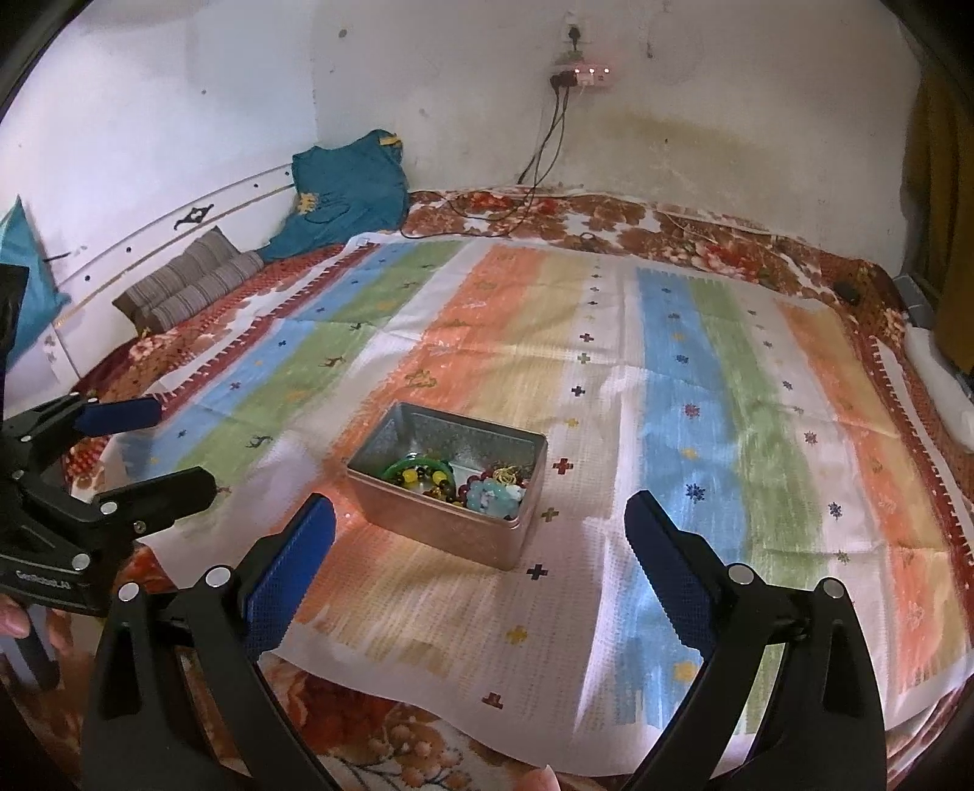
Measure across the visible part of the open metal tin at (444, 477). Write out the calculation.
Real size ≈ 11.4 cm
Opposite edges: (427, 545), (460, 415)
Size in pixels = √((460 − 427)² + (545 − 415)²) = 134 px
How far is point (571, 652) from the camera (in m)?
0.203
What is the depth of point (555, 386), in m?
0.438
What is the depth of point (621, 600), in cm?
24.2
